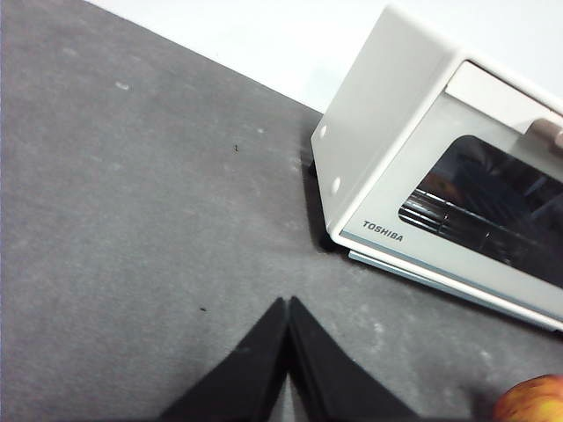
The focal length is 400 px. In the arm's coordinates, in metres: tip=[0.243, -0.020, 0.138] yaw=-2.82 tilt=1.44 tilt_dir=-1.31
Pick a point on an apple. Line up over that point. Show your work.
Apple: at (534, 400)
Where the gripper would land: below the image
Offset right in the image: about 0.220 m
Offset up in the image: about 0.084 m
Image right, in the arm's axes = (cos(yaw), sin(yaw)) = (cos(-2.82), sin(-2.82)) = (-0.949, -0.316)
Image up, in the arm's axes = (-sin(yaw), cos(yaw)) = (0.316, -0.949)
Move = offset right * image right + offset up * image up = 0.220 * (-0.949, -0.316) + 0.084 * (0.316, -0.949) = (-0.182, -0.149) m
Target = tip + move = (0.243, -0.020) + (-0.182, -0.149) = (0.061, -0.169) m
Length of the move = sqrt((-0.182)^2 + (-0.149)^2) = 0.235 m
Lined up before moving (within 0.02 m)? 0.235 >= 0.02, so no
